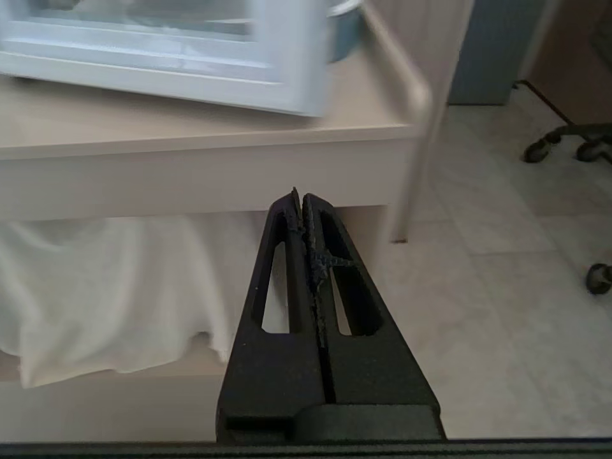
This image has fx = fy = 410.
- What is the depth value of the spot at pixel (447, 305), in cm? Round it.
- Approximately 129 cm.
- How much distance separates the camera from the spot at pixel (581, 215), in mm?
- Approximately 1567 mm.
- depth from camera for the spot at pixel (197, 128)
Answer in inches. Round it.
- Roughly 15 in from the viewpoint.
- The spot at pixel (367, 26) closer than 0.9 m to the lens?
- yes
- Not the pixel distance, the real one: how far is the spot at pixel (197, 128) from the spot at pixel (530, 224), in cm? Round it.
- Best guess: 144 cm.
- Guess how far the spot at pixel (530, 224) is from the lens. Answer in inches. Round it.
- Its depth is about 60 in.
